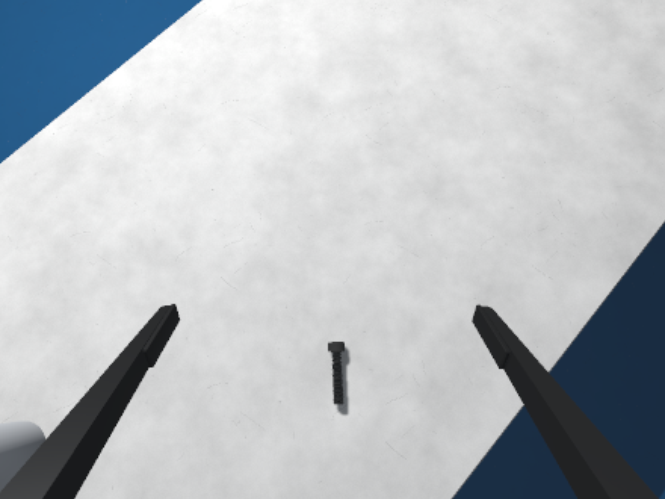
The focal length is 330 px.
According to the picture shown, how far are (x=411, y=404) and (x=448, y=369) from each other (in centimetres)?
4.7

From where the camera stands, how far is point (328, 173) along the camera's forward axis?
0.365 metres

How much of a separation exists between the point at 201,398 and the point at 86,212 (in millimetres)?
235

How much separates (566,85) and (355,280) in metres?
0.328

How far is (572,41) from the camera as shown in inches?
16.14

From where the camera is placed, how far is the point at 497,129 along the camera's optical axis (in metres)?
0.379

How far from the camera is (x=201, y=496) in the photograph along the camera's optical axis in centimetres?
28.2

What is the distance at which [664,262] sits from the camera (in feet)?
3.303

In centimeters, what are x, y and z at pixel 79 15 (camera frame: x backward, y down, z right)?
(-126.4, -88.6, -96.3)

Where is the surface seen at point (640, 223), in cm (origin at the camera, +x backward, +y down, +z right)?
(-35.0, -2.6, 30.9)

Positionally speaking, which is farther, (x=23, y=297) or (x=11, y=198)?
(x=11, y=198)

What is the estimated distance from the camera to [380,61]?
0.404m

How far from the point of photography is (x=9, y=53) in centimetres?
121.9

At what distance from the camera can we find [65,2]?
1282 mm

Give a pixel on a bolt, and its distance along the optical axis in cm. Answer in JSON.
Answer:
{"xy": [337, 371], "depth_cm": 30.0}

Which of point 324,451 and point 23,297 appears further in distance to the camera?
point 23,297

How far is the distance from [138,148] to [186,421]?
0.967ft
